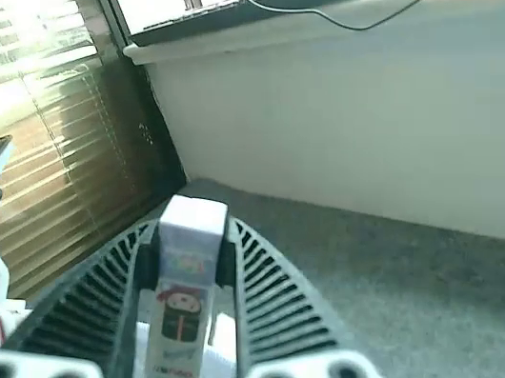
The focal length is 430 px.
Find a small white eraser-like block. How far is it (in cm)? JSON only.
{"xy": [184, 278], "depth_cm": 11.8}
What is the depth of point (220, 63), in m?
0.620
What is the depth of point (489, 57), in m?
0.384
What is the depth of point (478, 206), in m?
0.465
